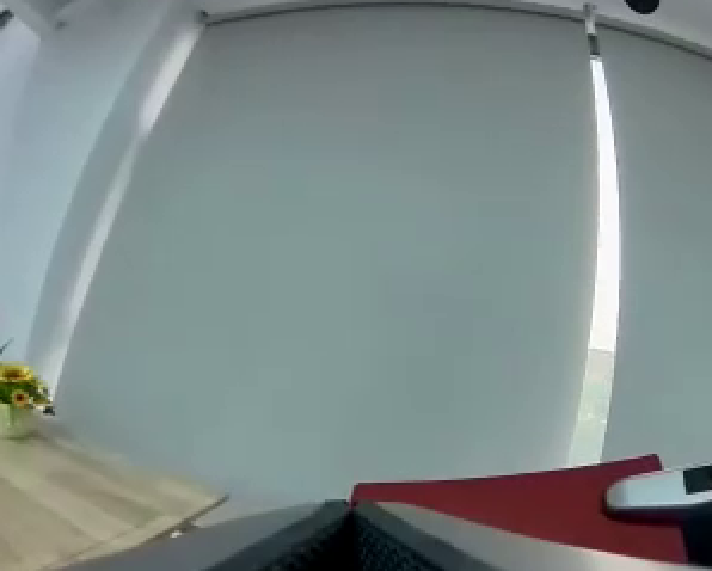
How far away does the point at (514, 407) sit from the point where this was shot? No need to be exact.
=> 879 mm
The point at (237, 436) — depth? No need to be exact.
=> 974 mm
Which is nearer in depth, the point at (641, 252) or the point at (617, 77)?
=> The point at (641, 252)
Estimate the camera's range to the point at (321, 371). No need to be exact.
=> 986 mm
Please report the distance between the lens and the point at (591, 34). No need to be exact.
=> 1130 mm
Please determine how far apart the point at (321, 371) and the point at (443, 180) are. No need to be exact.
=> 673 mm
